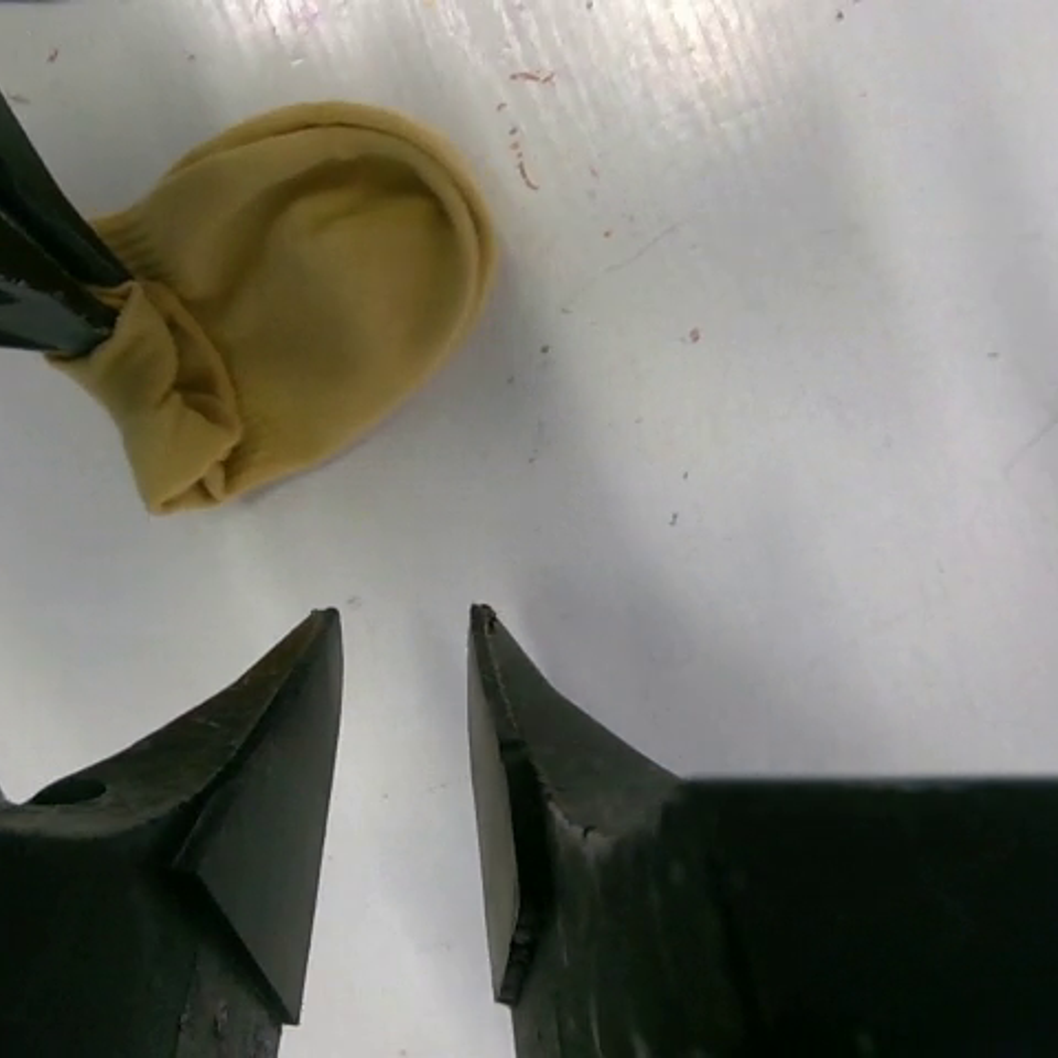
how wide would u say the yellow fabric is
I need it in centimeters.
9.4 centimetres
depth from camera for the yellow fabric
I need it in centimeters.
18.4 centimetres
